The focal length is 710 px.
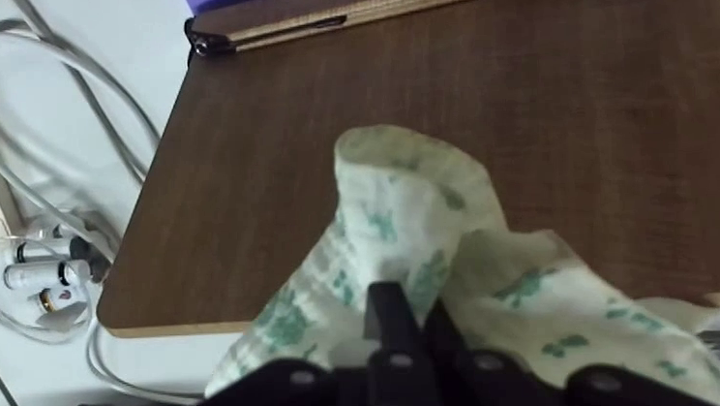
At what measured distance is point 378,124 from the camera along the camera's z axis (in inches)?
16.14

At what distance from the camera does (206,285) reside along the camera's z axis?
364 mm

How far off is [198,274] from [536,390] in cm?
27.5

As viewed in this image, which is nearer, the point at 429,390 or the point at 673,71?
the point at 429,390

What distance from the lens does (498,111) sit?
1.270ft

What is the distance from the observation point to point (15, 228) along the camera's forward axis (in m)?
0.664

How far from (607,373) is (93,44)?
546 mm

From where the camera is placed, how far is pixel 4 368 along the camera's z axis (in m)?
0.778

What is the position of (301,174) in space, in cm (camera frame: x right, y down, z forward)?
(-3.4, -1.6, 40.1)

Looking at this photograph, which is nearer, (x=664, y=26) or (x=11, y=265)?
(x=664, y=26)

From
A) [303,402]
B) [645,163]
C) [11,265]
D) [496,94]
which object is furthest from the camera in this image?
[11,265]

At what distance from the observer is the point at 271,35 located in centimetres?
49.5

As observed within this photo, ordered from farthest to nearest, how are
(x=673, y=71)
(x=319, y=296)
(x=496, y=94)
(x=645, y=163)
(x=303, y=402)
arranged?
(x=496, y=94) > (x=673, y=71) > (x=645, y=163) > (x=319, y=296) > (x=303, y=402)

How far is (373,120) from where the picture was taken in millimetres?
413

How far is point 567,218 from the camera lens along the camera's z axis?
327mm

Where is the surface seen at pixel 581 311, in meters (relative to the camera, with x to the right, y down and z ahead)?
(0.049, 0.025, 0.165)

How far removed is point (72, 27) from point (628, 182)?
451 mm

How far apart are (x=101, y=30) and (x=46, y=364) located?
40.1cm

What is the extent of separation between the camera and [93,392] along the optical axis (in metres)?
0.764

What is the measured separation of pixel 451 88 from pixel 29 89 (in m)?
0.395

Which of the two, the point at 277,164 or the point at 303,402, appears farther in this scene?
the point at 277,164

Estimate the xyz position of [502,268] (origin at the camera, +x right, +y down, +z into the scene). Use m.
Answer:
(0.033, 0.016, 0.172)

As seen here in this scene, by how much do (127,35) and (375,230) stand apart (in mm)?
464
